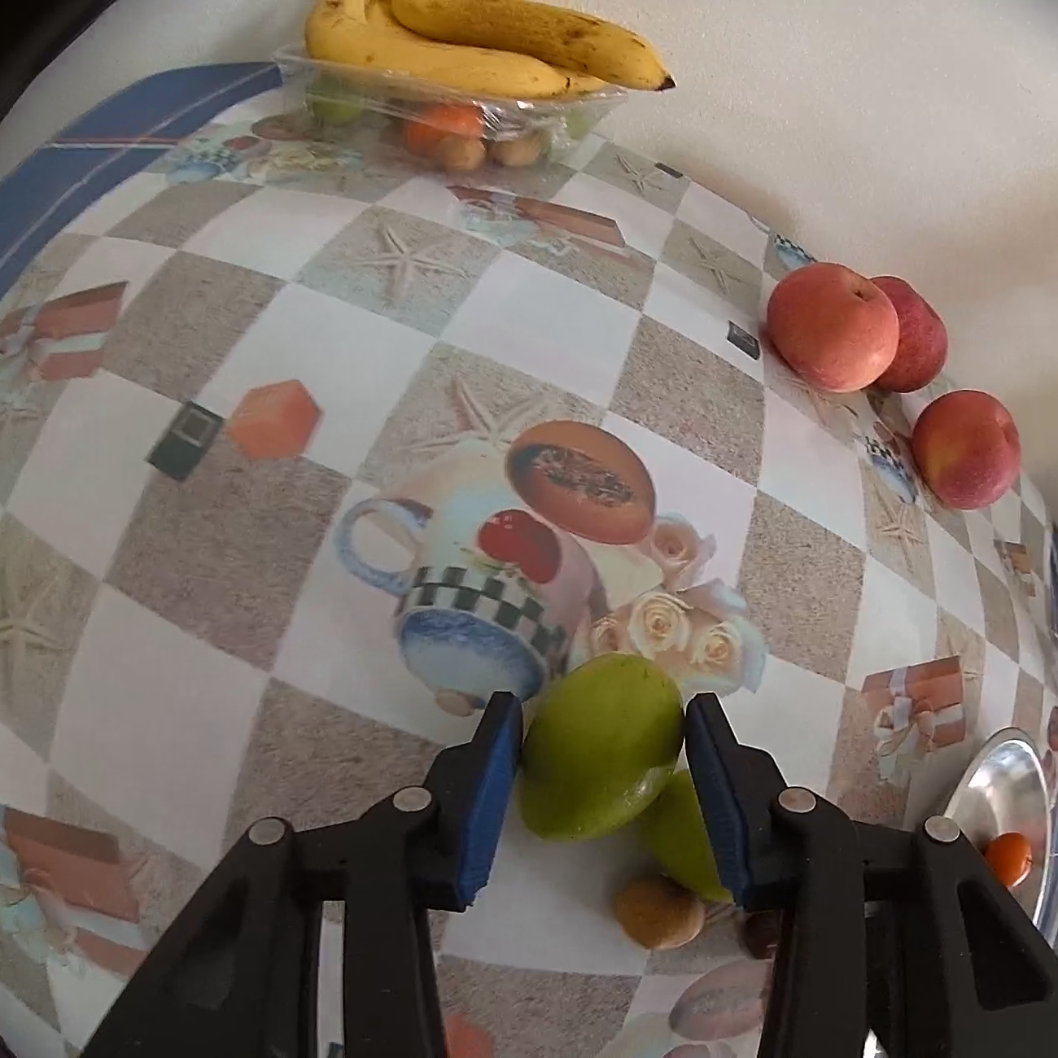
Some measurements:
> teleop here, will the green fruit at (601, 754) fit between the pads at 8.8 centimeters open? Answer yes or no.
Yes.
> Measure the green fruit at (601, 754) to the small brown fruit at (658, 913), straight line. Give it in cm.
Approx. 6.1 centimeters.
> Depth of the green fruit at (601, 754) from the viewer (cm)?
Approx. 10.6 centimeters.
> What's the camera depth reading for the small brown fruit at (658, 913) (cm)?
Approx. 11.9 centimeters.
